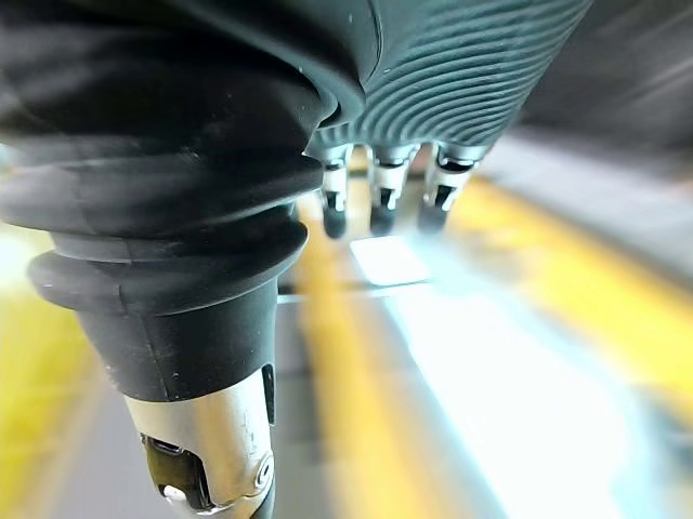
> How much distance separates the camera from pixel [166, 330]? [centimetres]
6.6 centimetres.
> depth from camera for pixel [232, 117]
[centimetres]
5.0 centimetres.
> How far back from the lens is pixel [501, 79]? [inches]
3.0 inches.
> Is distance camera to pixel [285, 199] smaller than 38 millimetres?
No.
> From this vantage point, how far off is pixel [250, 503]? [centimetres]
8.9 centimetres.
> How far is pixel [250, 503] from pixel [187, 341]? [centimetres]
5.3 centimetres.
